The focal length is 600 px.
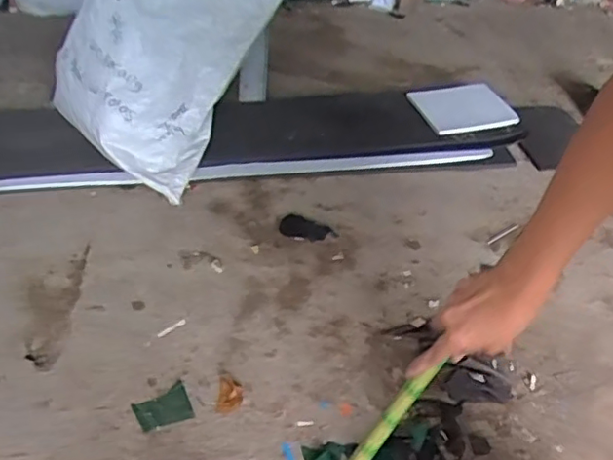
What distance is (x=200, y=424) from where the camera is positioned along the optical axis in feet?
3.184

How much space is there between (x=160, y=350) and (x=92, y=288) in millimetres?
204

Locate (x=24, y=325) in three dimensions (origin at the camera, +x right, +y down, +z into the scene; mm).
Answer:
(-503, 170, 1068)

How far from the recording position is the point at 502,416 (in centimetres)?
102.0

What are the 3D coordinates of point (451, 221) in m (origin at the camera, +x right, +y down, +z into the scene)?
(0.341, -0.019, 1.403)

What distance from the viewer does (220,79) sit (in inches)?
50.96

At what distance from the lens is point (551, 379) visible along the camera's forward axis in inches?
43.01

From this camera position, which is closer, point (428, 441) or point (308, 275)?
point (428, 441)

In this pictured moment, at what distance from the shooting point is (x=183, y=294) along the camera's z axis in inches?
45.30

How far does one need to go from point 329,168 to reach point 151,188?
425 mm

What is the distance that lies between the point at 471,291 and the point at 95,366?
714 millimetres

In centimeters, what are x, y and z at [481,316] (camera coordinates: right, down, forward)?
(15.3, 7.5, 52.3)

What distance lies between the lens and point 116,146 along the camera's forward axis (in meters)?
1.263

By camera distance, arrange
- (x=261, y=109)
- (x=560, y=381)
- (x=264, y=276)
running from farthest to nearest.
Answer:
1. (x=261, y=109)
2. (x=264, y=276)
3. (x=560, y=381)

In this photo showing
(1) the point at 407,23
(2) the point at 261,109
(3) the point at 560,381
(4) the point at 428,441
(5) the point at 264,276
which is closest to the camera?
(4) the point at 428,441

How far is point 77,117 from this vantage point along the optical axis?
1354mm

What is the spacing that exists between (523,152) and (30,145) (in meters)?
1.258

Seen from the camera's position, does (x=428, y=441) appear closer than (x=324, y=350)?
Yes

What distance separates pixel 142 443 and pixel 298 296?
0.403 metres

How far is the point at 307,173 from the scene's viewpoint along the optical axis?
1450mm

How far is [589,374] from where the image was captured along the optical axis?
1106 mm

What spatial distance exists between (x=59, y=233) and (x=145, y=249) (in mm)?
178

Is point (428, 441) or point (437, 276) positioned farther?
point (437, 276)
